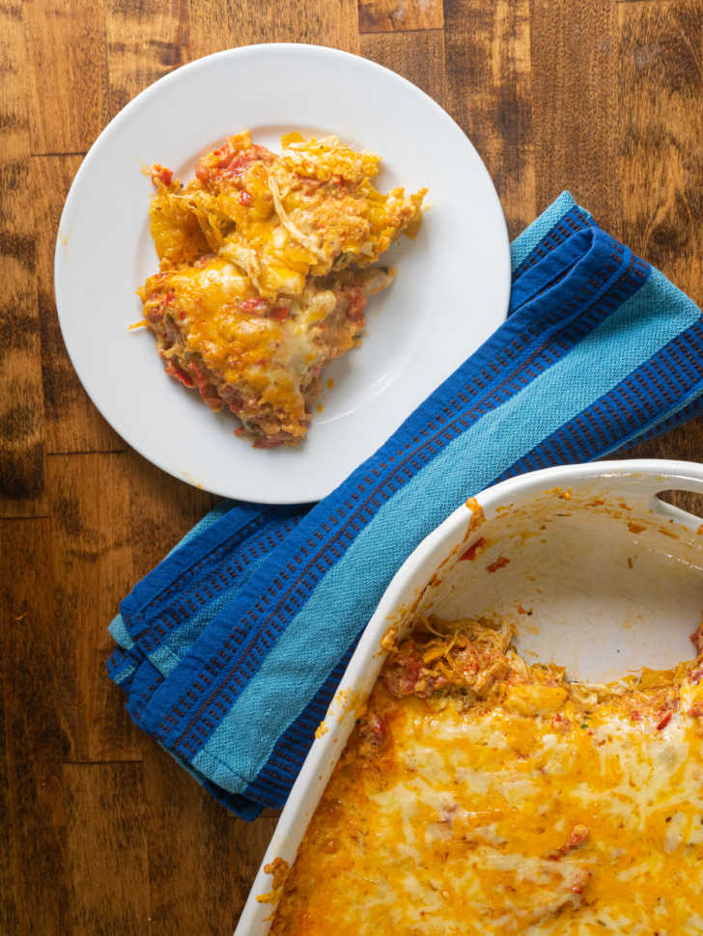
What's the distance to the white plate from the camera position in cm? ~58.2 centimeters
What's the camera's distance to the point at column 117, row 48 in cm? ~58.1 centimeters
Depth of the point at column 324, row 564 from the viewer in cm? ~56.1 centimeters
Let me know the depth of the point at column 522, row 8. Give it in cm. ~58.1 centimeters
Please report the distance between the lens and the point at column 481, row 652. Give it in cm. ~54.7 centimeters
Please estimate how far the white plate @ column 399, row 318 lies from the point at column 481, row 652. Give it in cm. ~17.2 centimeters
